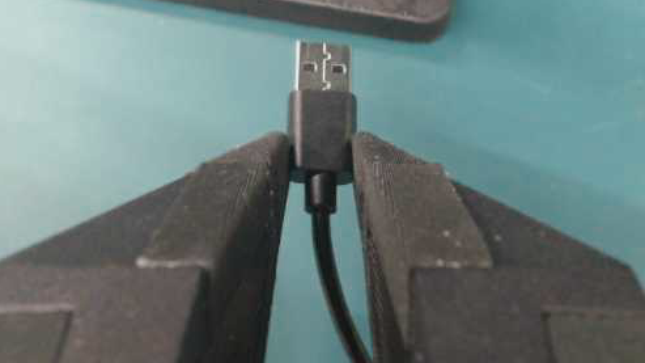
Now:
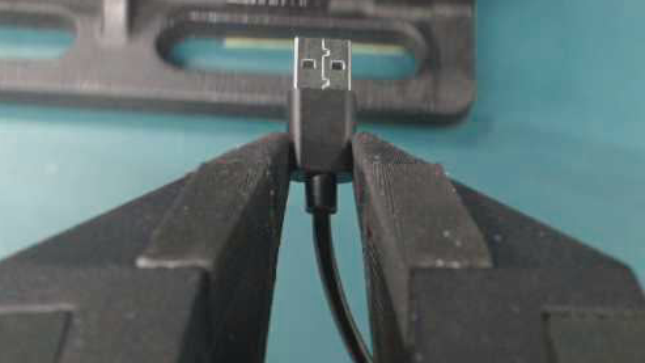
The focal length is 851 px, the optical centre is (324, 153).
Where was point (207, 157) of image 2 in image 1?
[185, 40]
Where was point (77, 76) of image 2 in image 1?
out of view
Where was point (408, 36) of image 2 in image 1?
out of view
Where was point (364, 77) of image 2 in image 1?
out of view
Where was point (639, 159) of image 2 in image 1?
[600, 91]
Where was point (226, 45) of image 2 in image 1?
out of view
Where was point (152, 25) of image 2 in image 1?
out of view
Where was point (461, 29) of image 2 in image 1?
out of view
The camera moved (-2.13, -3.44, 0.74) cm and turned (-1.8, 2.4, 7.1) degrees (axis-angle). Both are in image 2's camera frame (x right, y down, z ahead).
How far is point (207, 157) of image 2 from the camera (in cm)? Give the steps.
Match in image 1: (185, 40)
Lens distortion: small
Corrected for the turn = (185, 40) rotated by (1.8, -2.4, -7.1) degrees = (133, 32)
Shift in y = 32 - 157 = -125 px
Pixels from centre = 32 - 153 = -121 px
Depth = (focal length * move down - pixels from centre * move ahead) / shift = (851 * (-3.44) - (-121) * 0.74) / (-125) = (-2927.44 - (-89.54)) / (-125) = -2837.9 / (-125) = 22.7 cm
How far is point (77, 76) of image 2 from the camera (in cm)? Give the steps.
Match in image 1: out of view, so can't triangulate
Depth ~ 22.7 cm
